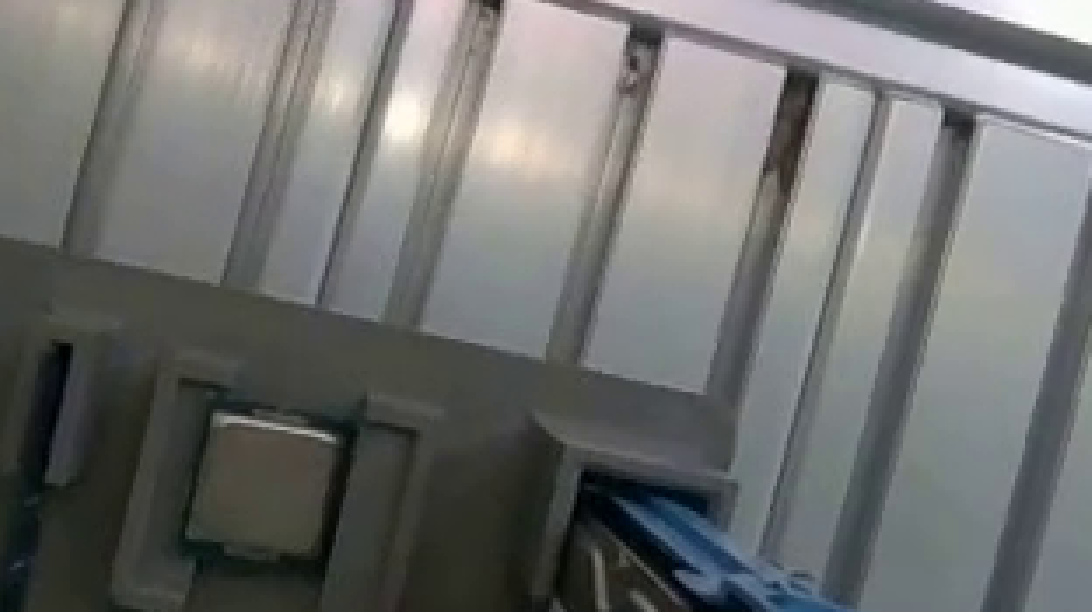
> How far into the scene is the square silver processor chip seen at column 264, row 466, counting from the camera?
Maybe 0.316 meters.
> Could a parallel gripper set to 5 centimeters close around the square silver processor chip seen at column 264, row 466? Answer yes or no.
Yes.
